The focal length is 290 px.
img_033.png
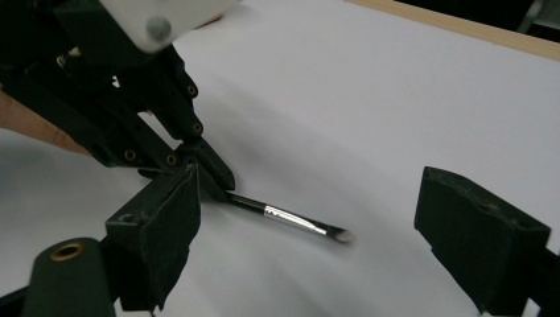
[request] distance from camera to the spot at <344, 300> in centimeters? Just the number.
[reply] 15.3
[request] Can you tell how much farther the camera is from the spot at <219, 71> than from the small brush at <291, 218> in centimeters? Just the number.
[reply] 11.9
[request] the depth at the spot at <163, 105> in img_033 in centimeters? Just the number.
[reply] 16.4
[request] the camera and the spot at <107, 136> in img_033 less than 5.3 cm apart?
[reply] nope
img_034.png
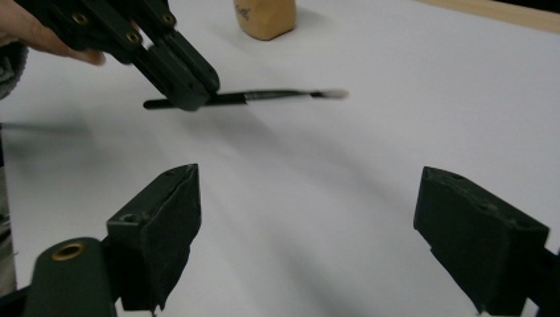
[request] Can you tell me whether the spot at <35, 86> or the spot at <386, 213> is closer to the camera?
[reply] spot at <386, 213>
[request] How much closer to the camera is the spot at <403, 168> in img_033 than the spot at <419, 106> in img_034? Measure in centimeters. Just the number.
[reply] 4.2
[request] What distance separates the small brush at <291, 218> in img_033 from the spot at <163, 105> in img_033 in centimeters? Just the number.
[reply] 10.4
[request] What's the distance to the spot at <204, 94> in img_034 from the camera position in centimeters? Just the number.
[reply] 16.3
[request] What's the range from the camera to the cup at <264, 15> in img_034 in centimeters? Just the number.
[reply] 34.2
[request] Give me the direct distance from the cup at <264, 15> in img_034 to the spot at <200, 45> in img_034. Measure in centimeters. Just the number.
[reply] 9.9
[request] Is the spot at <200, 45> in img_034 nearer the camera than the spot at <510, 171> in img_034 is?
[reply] nope
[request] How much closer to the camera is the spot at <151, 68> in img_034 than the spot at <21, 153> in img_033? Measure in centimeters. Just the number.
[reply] 8.0
